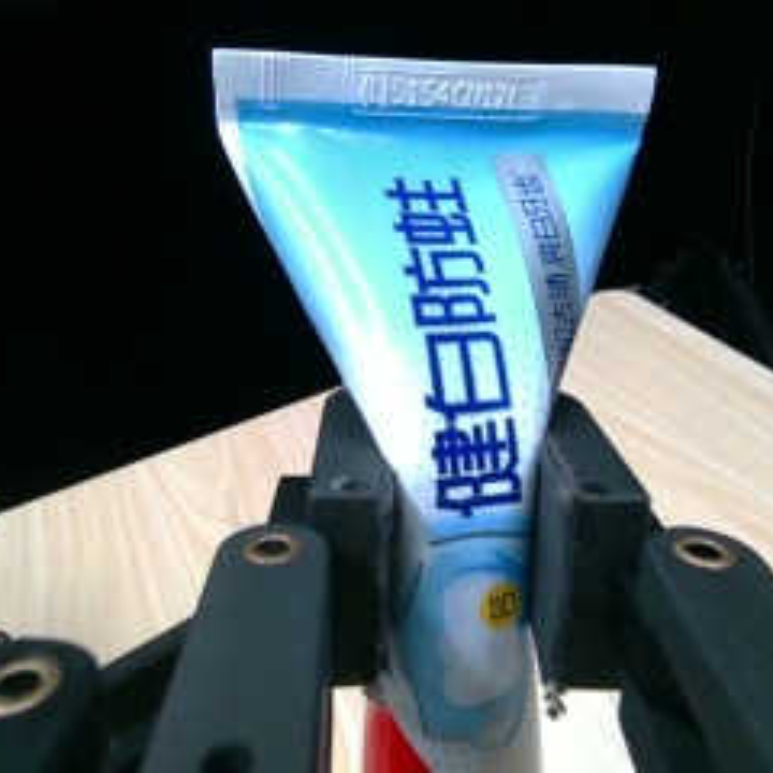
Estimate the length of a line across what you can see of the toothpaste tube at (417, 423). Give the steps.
Real span ≈ 8.7 cm
Opposite edges: (404, 731), (433, 62)
Span in the image = √((433 − 404)² + (731 − 62)²) = 670 px
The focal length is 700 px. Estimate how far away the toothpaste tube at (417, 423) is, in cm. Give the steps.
Depth = focal length × real span ÷ span in the image = 700 × 8.7 ÷ 670 = 9.1 cm
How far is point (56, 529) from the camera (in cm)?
42.1
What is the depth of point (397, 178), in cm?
9.2
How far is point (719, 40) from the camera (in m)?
1.087
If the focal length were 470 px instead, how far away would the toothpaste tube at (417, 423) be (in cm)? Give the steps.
Depth = focal length × real span ÷ span in the image = 470 × 8.7 ÷ 670 = 6.1 cm
